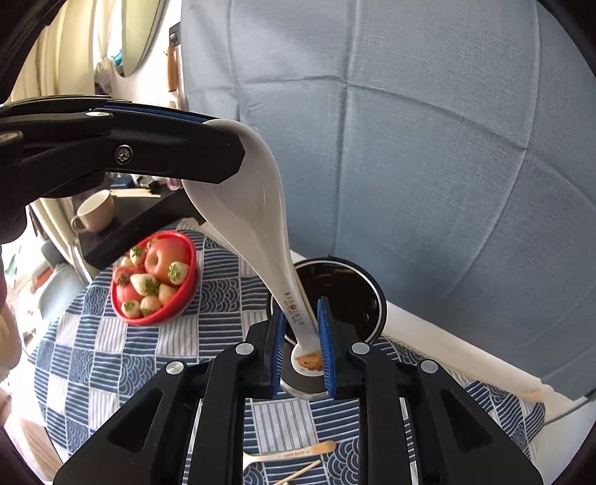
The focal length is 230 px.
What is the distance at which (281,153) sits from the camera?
0.319m

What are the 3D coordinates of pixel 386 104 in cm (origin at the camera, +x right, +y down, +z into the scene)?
(9.4, -15.0, 19.2)

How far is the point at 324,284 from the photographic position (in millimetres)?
234

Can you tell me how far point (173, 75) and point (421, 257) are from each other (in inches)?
23.12

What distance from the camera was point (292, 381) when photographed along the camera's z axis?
241mm

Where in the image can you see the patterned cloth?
(112,373)

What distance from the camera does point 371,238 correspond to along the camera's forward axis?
12.28 inches

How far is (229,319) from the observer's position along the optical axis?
0.340 meters

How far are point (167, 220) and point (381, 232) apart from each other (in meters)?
0.488

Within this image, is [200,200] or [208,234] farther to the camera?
[208,234]

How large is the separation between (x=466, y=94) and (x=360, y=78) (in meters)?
0.113

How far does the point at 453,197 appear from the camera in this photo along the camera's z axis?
0.670 ft

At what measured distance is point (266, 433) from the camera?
0.220 meters

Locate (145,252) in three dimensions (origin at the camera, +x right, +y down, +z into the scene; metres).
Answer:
(-0.243, 0.007, 0.308)

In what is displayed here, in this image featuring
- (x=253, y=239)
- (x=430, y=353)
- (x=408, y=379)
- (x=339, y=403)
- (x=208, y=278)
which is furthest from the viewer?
(x=208, y=278)

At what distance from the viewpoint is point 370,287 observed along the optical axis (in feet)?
0.680

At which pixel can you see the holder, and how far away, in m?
[343,295], 0.232 m

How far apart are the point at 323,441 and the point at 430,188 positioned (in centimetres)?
33.1

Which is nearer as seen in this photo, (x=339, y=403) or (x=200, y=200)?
(x=200, y=200)
